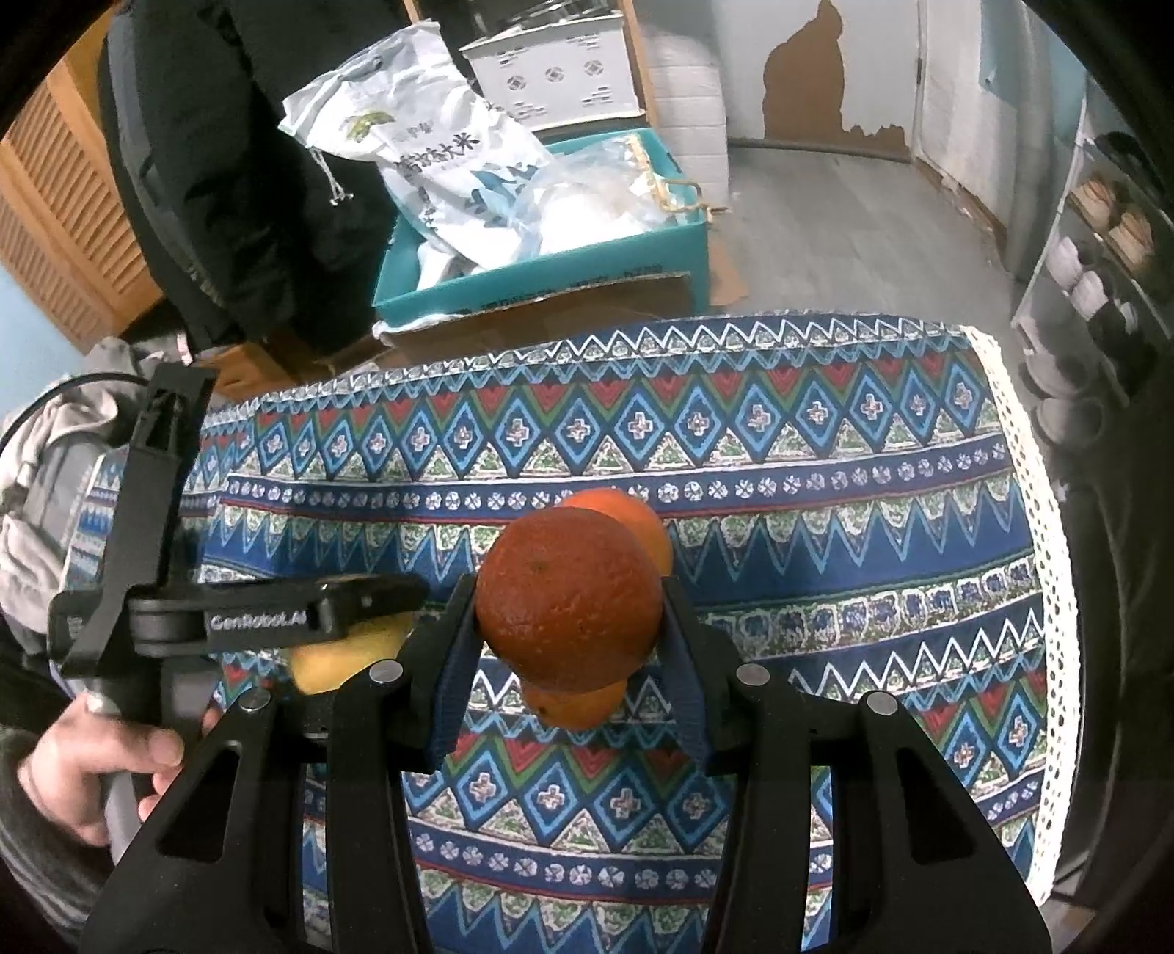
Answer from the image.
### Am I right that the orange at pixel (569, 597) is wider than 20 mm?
Yes

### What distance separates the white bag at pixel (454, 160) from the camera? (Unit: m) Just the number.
0.41

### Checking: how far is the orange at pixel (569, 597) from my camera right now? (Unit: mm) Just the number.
88

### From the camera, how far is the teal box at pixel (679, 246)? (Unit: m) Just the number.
0.38

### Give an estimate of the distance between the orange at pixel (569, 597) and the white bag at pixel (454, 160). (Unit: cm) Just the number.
52

